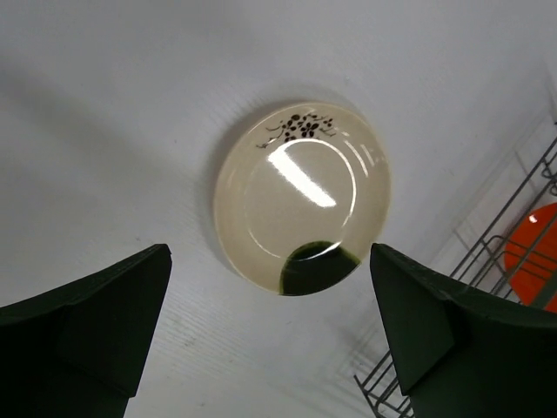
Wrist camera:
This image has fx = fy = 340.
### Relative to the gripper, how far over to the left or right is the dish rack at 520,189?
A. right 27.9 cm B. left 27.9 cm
A

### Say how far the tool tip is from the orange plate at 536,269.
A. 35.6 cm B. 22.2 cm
A

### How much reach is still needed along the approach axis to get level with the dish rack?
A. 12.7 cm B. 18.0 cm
B

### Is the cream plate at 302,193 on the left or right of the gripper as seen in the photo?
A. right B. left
A

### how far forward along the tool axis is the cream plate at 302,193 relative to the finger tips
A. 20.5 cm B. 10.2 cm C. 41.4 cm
B

